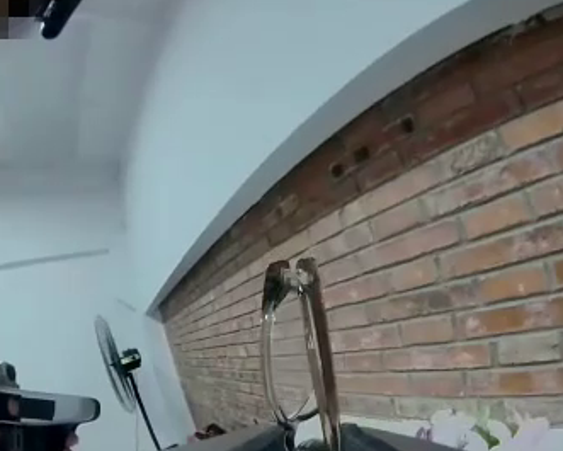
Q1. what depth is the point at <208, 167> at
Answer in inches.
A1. approx. 34.4 inches

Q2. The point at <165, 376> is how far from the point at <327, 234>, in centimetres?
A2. approx. 244.3 centimetres

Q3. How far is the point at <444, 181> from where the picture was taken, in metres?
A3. approx. 0.424 metres

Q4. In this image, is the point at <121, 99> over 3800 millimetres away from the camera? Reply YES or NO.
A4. NO

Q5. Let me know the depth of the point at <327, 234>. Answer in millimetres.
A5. approx. 649 millimetres

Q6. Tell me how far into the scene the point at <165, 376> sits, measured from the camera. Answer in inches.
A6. approx. 85.2 inches

